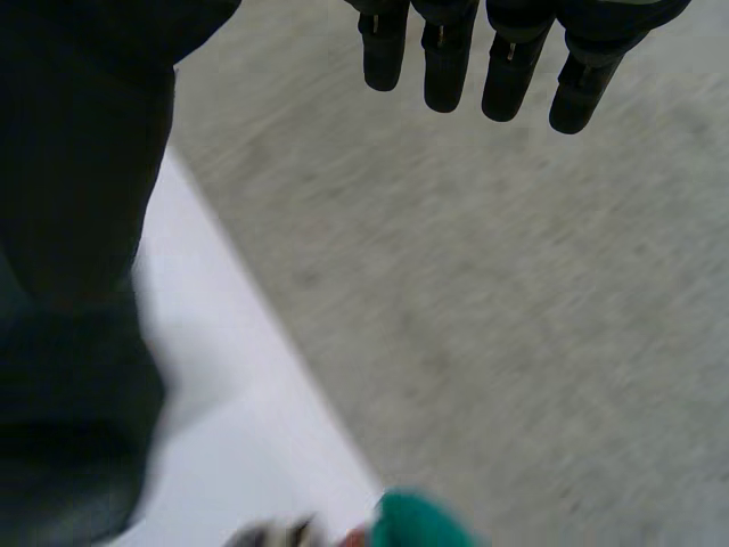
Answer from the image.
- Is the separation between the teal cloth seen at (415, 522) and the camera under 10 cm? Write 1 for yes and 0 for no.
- 0
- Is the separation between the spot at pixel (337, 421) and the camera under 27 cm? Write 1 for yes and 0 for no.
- 0
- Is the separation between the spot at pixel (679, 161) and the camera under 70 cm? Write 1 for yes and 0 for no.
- 1
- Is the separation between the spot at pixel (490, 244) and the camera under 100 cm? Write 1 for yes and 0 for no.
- 1
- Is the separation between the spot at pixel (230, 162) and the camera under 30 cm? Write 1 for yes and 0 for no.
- 0
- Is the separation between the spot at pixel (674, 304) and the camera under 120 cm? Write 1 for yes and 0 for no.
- 1
